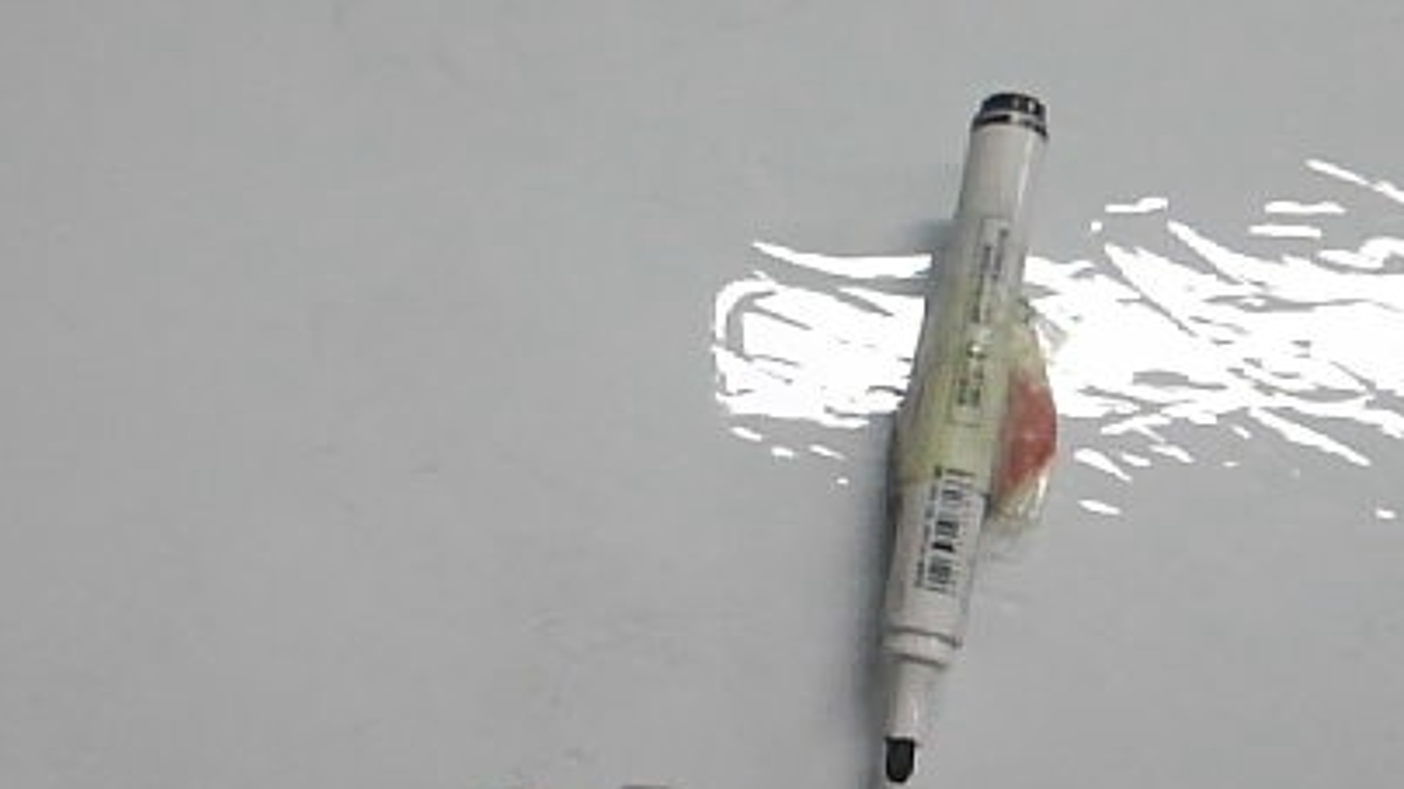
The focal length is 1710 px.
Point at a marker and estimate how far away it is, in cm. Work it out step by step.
Position in the image: (960, 377)
Edges: (888, 776), (1007, 94)
Span in the image = √((1007 - 888)² + (776 - 94)²) = 692 px
Physical span ≈ 13.9 cm
Distance = focal length · physical span / span in the image = 1710 · 13.9 / 692 = 34.3 cm
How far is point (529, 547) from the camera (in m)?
0.337
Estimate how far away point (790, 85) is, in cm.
38.4
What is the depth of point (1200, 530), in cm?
33.7
